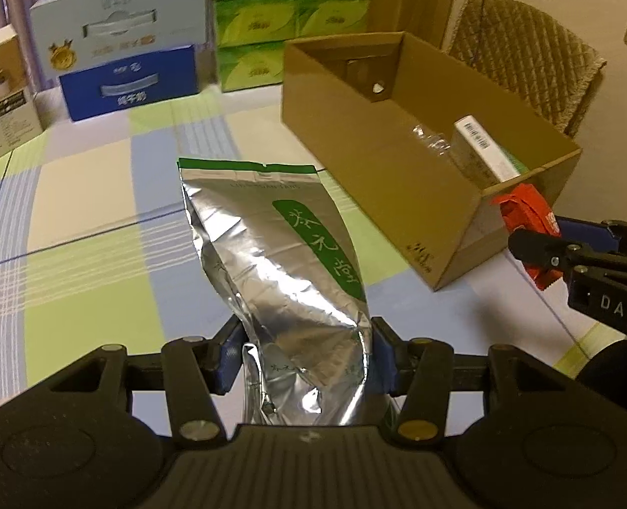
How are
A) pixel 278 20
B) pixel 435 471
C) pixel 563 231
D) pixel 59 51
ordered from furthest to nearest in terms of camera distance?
pixel 278 20
pixel 59 51
pixel 563 231
pixel 435 471

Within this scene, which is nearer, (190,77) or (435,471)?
(435,471)

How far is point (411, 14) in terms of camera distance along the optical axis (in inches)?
33.44

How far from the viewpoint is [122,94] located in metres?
0.504

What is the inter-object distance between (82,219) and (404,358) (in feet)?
1.350

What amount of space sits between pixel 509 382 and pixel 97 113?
0.642 m

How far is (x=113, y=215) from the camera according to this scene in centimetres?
38.8

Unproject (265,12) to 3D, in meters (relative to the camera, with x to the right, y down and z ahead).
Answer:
(-0.074, -0.374, 0.488)

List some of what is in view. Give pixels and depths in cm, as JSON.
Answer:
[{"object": "silver foil pouch", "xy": [282, 259], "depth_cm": 13.9}, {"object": "checked tablecloth", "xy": [77, 224], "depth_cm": 37.3}]

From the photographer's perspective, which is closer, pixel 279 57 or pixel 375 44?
pixel 375 44

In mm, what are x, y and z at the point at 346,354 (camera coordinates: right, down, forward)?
(12, 36, 129)

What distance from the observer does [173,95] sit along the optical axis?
0.546 m

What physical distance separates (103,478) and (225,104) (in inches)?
23.06

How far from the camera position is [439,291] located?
36.2 cm

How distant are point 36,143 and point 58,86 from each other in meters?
0.216

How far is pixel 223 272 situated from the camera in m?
0.139

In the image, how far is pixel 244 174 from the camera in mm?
164

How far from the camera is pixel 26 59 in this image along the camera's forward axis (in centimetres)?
39.2
